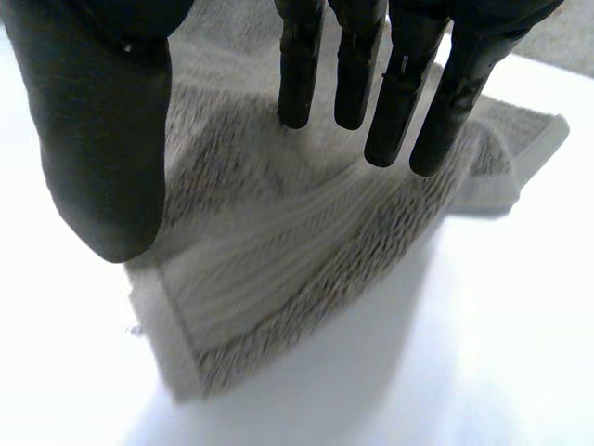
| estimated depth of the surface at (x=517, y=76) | 48.5 cm. |
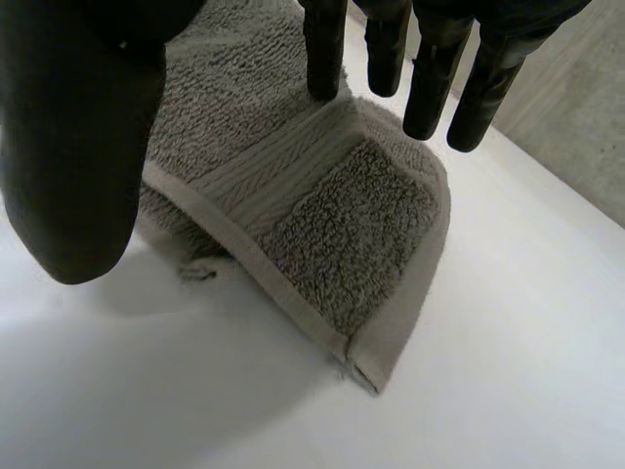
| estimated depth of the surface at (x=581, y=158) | 49.8 cm. |
